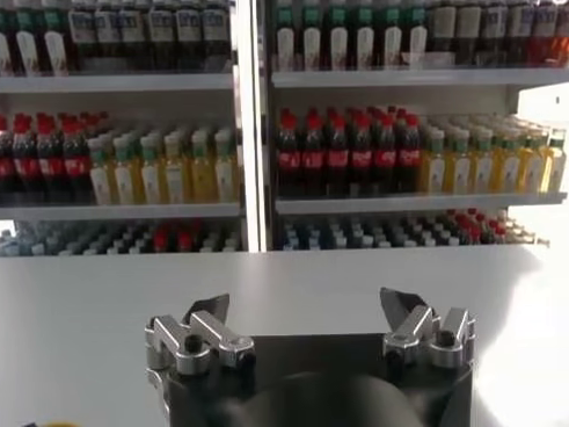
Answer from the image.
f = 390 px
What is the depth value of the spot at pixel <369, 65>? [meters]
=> ~1.072 m
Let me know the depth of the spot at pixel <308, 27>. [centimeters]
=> ~105.7 cm
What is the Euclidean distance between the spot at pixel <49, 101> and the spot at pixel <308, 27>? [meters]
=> ~0.980 m
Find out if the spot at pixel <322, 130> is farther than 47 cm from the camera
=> yes
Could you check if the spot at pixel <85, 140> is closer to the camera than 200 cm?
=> yes
